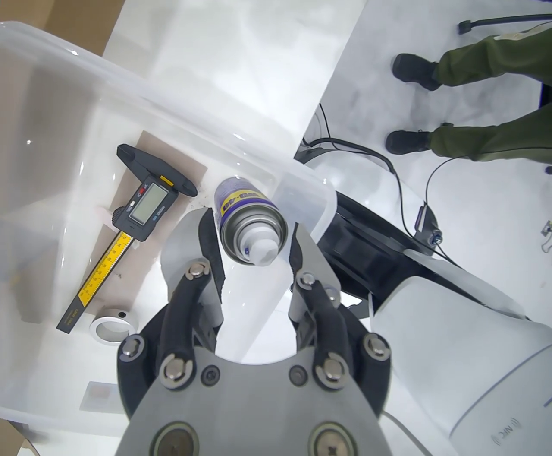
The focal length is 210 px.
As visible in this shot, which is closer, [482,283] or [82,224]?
[82,224]

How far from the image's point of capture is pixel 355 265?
0.771m

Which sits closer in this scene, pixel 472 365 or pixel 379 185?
pixel 472 365

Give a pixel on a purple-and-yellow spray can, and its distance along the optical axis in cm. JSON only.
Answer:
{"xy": [242, 206], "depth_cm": 12.0}

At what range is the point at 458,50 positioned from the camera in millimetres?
677

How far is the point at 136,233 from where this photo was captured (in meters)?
0.191

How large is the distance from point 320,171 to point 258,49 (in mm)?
530

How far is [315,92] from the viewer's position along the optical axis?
7.52 inches

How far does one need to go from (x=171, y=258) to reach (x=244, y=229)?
4.0 centimetres

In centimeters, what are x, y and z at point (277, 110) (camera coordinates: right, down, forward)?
(1.5, -11.2, 19.1)

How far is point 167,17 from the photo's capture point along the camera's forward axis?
0.148 m

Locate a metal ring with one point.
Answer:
(111, 331)

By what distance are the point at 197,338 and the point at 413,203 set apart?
34.78 inches

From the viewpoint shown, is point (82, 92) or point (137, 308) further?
point (137, 308)

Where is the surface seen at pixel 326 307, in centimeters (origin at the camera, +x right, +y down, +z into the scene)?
(2.6, 3.0, 8.1)

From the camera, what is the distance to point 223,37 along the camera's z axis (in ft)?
0.528

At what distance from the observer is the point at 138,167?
0.176m

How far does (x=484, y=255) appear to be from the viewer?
1.410 meters

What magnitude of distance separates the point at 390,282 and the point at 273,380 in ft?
2.516

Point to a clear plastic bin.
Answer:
(180,125)

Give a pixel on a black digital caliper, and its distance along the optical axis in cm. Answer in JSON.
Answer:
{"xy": [144, 207], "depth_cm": 18.3}
